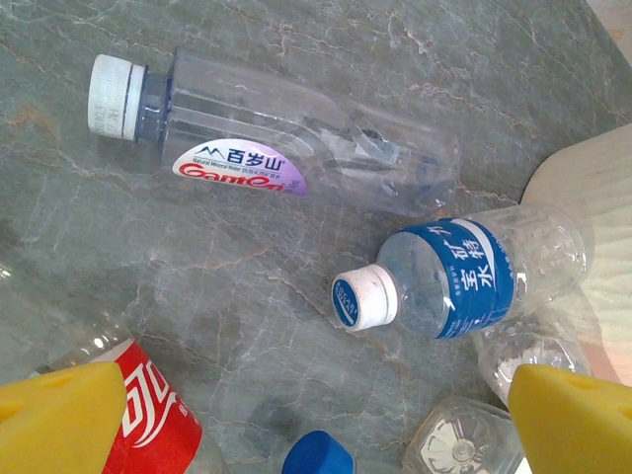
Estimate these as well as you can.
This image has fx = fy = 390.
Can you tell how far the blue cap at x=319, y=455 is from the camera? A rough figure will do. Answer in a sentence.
Along the camera's viewing axis, the blue cap at x=319, y=455 is 17 centimeters out.
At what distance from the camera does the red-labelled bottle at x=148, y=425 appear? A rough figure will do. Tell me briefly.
The red-labelled bottle at x=148, y=425 sits 13 centimeters from the camera.
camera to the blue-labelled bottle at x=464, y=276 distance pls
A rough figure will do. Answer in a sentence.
Measured from the camera, the blue-labelled bottle at x=464, y=276 is 19 centimeters away.
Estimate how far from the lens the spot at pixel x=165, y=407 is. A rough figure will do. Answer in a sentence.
The spot at pixel x=165, y=407 appears at a camera distance of 14 centimeters.
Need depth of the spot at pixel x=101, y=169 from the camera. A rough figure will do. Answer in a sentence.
As far as I can tell, the spot at pixel x=101, y=169 is 18 centimeters from the camera.
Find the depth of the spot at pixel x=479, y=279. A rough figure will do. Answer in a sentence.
Looking through the camera, the spot at pixel x=479, y=279 is about 19 centimeters away.
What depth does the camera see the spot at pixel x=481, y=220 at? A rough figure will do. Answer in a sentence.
The spot at pixel x=481, y=220 is at a depth of 22 centimeters.
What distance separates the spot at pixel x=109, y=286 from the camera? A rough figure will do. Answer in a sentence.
The distance between the lens and the spot at pixel x=109, y=286 is 18 centimeters.
